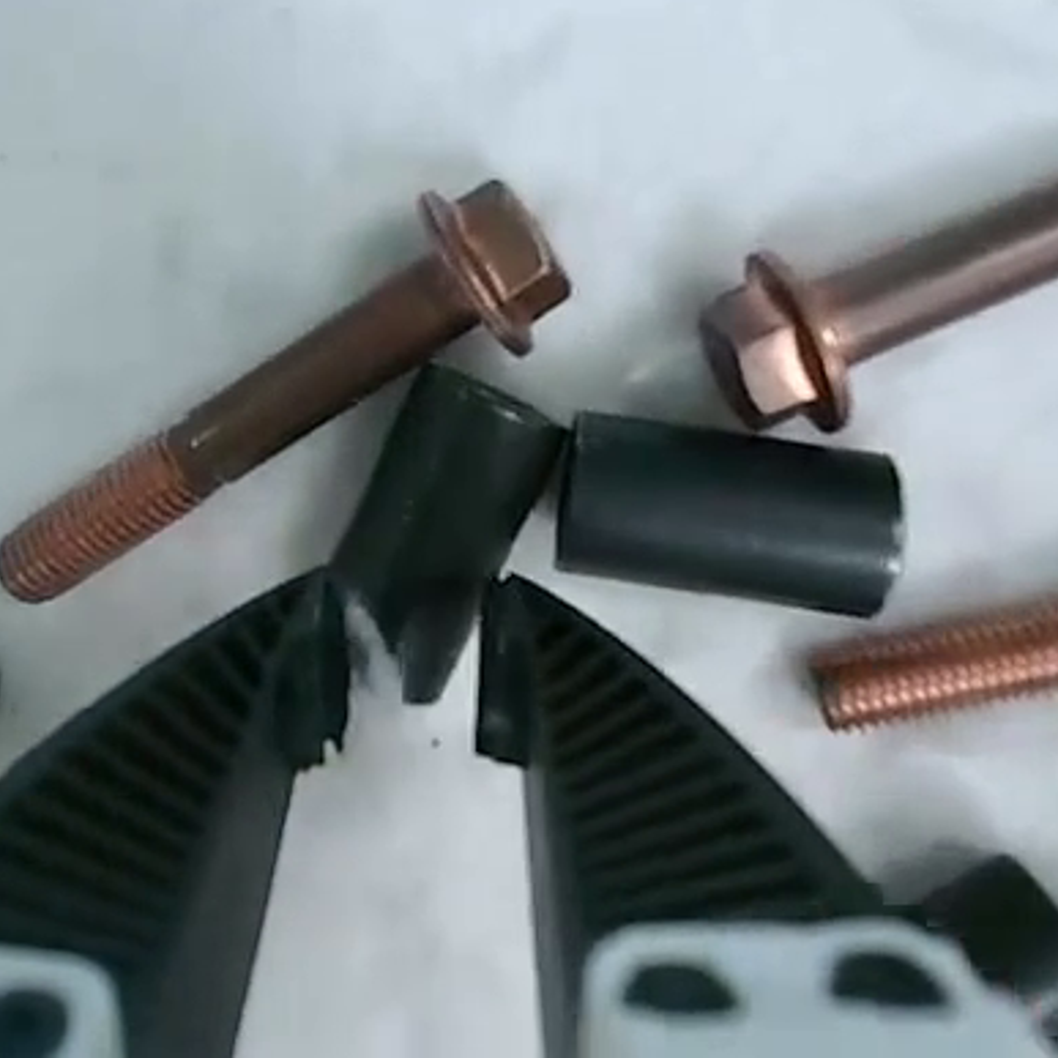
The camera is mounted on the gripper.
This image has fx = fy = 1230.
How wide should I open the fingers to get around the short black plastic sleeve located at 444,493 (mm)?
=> 16
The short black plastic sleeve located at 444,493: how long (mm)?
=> 29
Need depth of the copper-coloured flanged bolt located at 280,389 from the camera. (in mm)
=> 130
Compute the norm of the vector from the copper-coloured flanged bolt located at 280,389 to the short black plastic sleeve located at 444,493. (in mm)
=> 21
